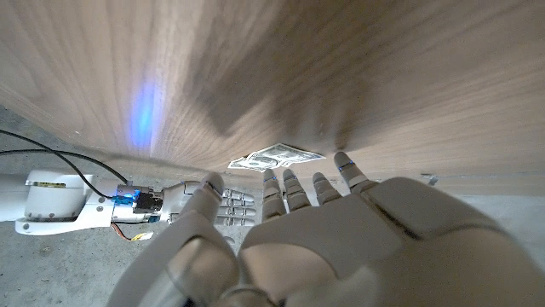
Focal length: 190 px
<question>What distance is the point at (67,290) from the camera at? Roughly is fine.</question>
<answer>66 cm</answer>
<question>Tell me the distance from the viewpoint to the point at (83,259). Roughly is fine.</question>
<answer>69 cm</answer>
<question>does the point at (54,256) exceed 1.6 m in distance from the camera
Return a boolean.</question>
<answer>False</answer>
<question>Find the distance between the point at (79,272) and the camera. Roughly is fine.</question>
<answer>68 cm</answer>
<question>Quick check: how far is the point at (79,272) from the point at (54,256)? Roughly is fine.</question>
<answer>9 cm</answer>
